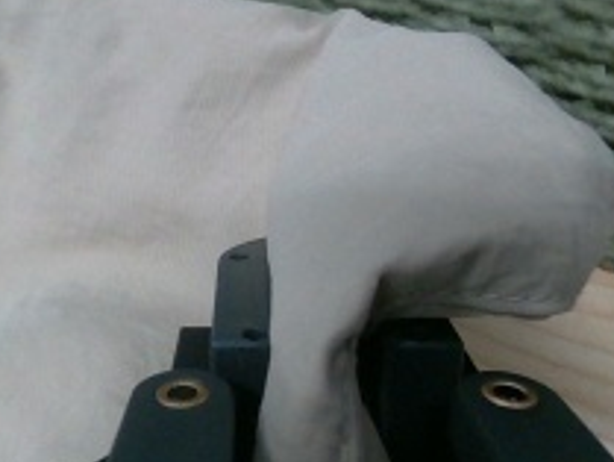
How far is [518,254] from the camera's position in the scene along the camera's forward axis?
7.8 cm

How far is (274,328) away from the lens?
0.08 meters

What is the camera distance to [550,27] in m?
0.14

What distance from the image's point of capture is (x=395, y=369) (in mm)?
77

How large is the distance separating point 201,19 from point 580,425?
0.11m

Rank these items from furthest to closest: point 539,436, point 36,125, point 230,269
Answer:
point 36,125
point 230,269
point 539,436

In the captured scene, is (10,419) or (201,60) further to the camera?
(201,60)

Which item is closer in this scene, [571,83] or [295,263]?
[295,263]

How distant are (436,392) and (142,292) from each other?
72mm

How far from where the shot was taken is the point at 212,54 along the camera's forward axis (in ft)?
0.44

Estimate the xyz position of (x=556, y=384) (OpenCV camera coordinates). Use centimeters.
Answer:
(6.1, 3.8, 16.2)

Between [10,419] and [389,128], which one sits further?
[10,419]

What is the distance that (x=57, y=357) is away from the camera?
0.388 feet

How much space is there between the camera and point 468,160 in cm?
7.9

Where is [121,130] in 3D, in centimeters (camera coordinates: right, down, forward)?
(-4.2, -2.2, 14.2)

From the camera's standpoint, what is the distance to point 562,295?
0.09 metres

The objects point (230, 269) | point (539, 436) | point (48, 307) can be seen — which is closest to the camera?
point (539, 436)

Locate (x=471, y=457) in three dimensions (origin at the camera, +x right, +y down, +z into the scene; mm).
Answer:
(17, 24, 69)

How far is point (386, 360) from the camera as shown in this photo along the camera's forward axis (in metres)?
0.08

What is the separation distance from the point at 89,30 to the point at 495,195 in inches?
4.56

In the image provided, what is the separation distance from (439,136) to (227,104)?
0.202 feet

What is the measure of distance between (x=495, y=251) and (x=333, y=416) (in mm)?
27

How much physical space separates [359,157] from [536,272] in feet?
0.09
